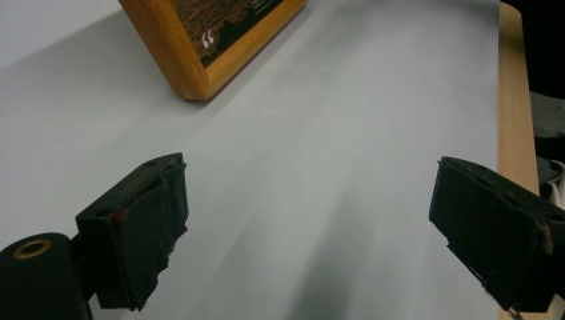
Prompt: Find the depth of pixel x=467, y=107. Give it in m. No need to be exact.
Response: 0.21 m, roughly.

Prompt: please estimate depth for pixel x=76, y=171
Give it in m. No need to be exact.
Response: About 0.14 m from the camera.

Prompt: ok so pixel x=179, y=190 and pixel x=221, y=87, which one is further away from the camera in this shot
Response: It would be pixel x=221, y=87.

Prompt: how far away is pixel x=141, y=215 from the camera in this shot
Give it in m. No need to be exact.
Response: The depth is 0.07 m.

Prompt: Which has the larger distance to the camera, pixel x=388, y=294 or pixel x=217, y=36?
Response: That would be pixel x=217, y=36.

Prompt: Distance of pixel x=76, y=171 relative to pixel x=141, y=215 in m? No need to be exact.
Response: The distance is about 0.10 m.

Prompt: If you stretched a string from pixel x=217, y=36 straight to pixel x=467, y=107, how long would it be in m? No need to be exact.
Response: Around 0.18 m, point to point.

